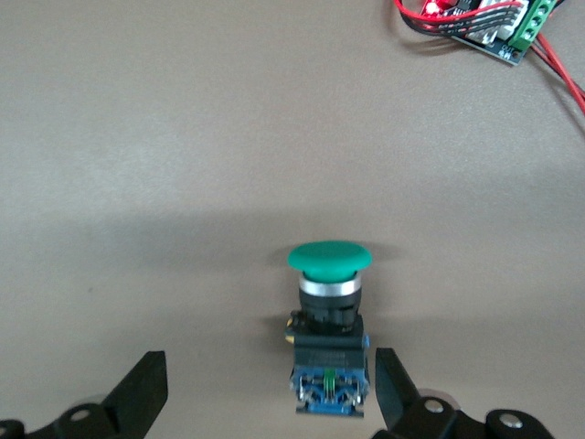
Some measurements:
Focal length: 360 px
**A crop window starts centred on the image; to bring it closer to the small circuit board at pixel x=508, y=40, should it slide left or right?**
right

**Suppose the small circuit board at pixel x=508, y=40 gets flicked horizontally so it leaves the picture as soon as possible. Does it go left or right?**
right

